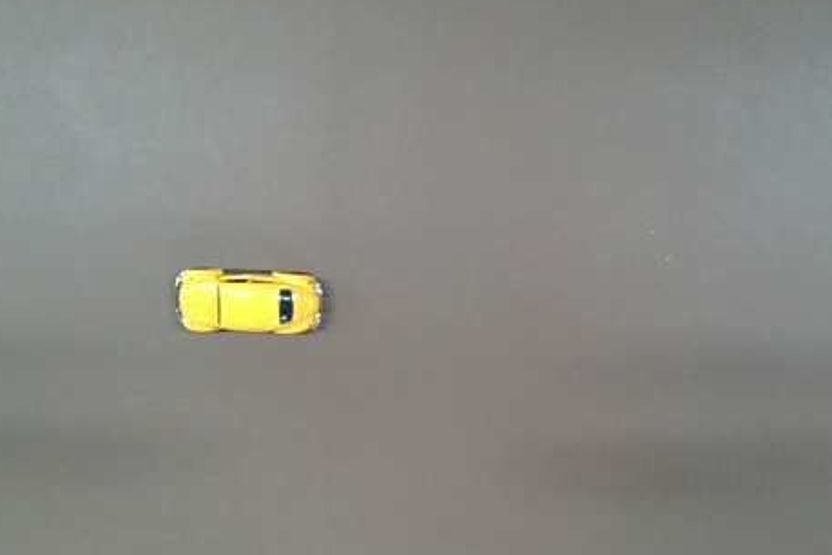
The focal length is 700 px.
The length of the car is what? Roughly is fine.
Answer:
about 108 millimeters
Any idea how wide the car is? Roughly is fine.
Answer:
about 46 millimeters
